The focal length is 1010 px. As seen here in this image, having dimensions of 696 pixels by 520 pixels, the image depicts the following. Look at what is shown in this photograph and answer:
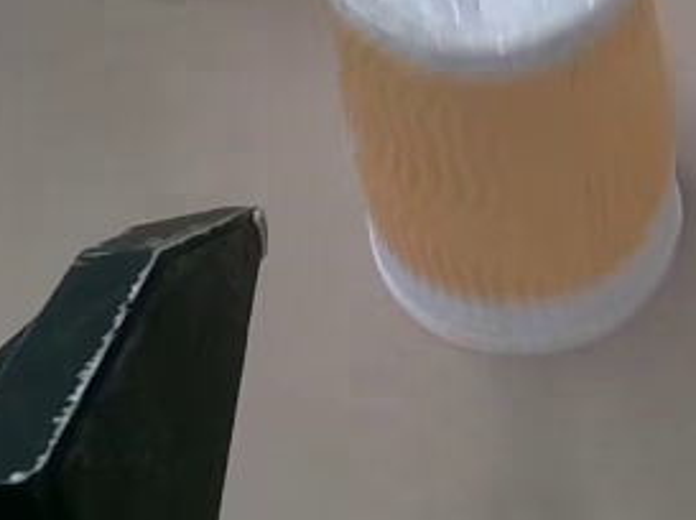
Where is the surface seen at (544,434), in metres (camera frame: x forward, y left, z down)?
(0.205, -0.040, 0.036)

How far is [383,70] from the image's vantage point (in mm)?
166

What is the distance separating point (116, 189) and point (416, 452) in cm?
10.6

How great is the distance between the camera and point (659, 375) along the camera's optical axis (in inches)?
8.07

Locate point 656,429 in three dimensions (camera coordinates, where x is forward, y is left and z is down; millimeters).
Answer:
(200, -62, 34)

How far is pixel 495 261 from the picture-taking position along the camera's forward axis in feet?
0.615

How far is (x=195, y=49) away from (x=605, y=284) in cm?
14.2

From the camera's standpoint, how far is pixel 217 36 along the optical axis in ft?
0.939

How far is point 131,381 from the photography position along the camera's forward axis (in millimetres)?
70

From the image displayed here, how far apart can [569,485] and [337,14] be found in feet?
0.333

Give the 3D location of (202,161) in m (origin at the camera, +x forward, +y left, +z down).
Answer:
(0.263, 0.036, -0.025)

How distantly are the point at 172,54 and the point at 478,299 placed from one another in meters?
0.131

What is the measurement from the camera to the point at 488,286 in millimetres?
195

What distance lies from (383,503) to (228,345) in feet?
0.397

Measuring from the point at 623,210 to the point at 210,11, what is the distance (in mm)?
152

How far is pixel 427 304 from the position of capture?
0.701 ft

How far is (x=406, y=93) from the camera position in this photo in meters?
0.165

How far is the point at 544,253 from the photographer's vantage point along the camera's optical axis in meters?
0.185
